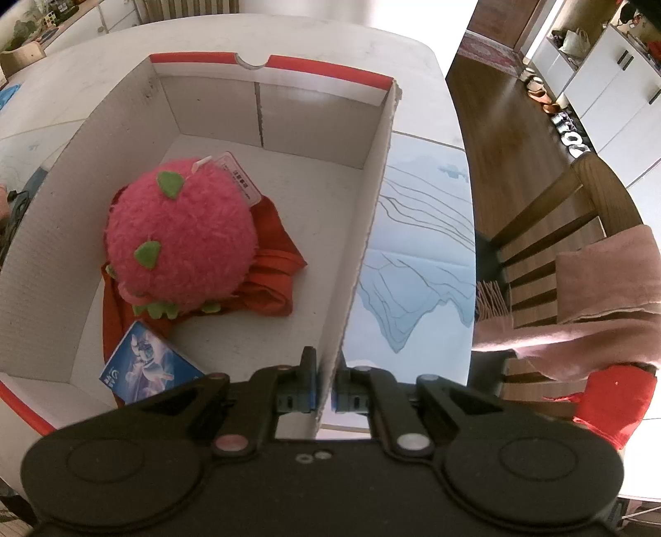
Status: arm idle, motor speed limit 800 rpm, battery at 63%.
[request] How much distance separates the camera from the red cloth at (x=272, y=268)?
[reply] About 20.9 cm from the camera.
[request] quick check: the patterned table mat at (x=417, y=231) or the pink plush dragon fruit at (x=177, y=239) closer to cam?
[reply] Pretty sure it's the pink plush dragon fruit.
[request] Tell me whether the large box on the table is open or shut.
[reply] The large box is open.
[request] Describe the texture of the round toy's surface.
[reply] Fuzzy and fluffy
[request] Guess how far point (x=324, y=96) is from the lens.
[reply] Approximately 20.9 cm.
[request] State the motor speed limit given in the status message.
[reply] The motor speed limit is 800 rpm.
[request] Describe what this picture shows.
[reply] A black two-jawed gripper is at the edge of an open white box on a table, with a pink plush toy, a reddish cloth and a small blue card box inside.
